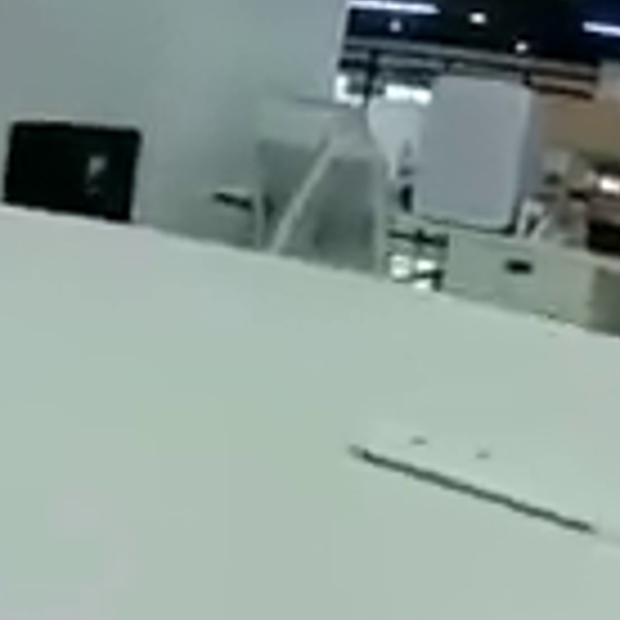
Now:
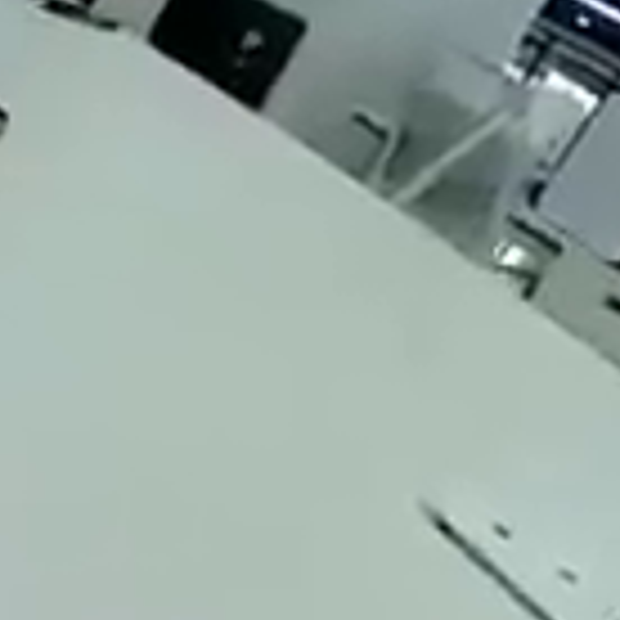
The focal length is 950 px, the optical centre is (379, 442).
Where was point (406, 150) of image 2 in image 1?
[274, 209]
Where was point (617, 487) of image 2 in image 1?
[531, 392]
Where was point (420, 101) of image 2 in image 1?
[267, 160]
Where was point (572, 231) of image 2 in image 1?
[451, 218]
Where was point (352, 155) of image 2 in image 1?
[228, 231]
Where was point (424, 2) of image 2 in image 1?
[238, 68]
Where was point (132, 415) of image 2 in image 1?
[84, 457]
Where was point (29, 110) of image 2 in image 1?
out of view
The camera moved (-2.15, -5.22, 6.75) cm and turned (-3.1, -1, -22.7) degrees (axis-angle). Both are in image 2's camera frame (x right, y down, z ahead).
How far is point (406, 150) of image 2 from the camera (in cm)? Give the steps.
Match in image 1: (274, 209)
Lens distortion: too large to triangulate
Depth by eye ≈ 268.7 cm
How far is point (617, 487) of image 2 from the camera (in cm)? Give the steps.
Match in image 1: (531, 392)
Lens distortion: too large to triangulate
Depth by eye ≈ 58.9 cm
